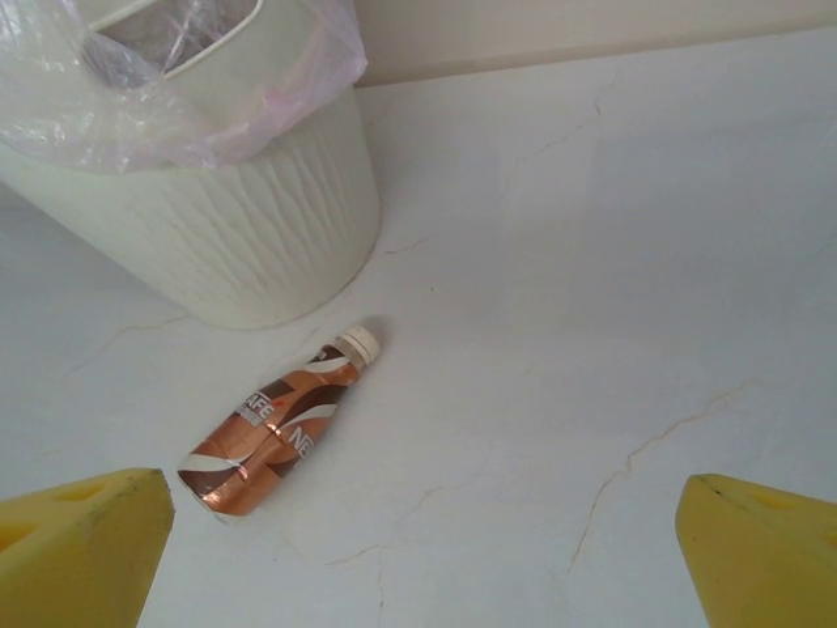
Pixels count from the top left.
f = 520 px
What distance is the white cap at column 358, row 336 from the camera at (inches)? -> 15.5 in
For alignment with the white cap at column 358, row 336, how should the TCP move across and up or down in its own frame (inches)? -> 1.9 in to the left, 4.7 in down
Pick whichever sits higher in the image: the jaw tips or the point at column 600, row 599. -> the jaw tips
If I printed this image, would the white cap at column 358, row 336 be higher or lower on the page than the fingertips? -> higher
